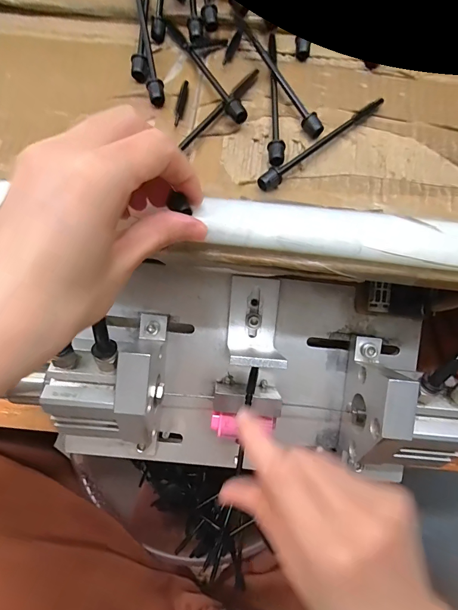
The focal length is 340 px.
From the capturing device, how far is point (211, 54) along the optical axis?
23.2 centimetres

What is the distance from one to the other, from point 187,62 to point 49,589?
509mm

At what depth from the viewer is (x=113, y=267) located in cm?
14.4

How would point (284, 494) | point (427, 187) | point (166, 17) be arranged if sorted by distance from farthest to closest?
point (166, 17) > point (427, 187) > point (284, 494)

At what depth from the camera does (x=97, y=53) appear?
0.24 metres

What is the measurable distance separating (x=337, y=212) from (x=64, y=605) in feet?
1.53

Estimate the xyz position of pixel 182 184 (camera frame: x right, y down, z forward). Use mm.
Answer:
(-23, -59, 168)

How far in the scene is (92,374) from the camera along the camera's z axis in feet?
0.71

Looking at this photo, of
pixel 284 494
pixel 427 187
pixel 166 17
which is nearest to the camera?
pixel 284 494

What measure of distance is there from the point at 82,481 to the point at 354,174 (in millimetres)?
461

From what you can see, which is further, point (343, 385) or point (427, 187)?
point (343, 385)

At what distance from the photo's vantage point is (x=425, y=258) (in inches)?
7.29

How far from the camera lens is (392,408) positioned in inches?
8.38

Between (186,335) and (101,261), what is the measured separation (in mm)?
148

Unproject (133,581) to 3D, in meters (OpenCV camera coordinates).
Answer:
(-0.108, 0.312, 0.388)

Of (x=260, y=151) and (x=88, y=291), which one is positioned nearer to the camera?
(x=88, y=291)

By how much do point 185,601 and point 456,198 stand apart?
1.357 ft

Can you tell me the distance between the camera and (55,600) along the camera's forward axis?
360 millimetres

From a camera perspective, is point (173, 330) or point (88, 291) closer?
point (88, 291)

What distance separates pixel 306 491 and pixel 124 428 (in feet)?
0.40

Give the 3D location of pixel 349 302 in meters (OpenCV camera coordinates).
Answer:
(0.097, -0.002, 0.277)

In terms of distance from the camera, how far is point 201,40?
229mm

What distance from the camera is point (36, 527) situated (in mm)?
386
